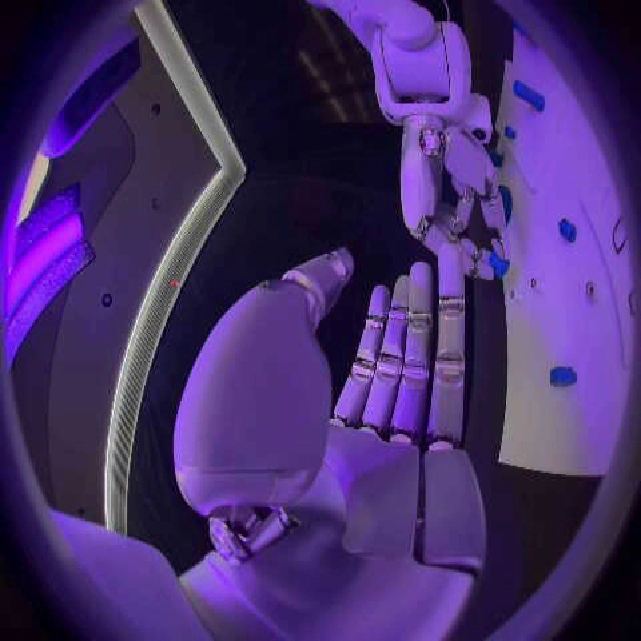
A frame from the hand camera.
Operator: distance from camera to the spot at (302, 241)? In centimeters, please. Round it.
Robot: 87 cm
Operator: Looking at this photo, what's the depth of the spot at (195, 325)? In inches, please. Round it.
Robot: 36 in
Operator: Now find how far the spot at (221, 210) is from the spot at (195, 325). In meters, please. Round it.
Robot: 0.81 m
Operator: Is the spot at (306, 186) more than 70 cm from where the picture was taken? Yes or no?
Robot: Yes
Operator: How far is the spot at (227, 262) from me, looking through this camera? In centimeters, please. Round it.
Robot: 100 cm
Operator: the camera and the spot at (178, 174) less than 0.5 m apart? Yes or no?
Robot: No
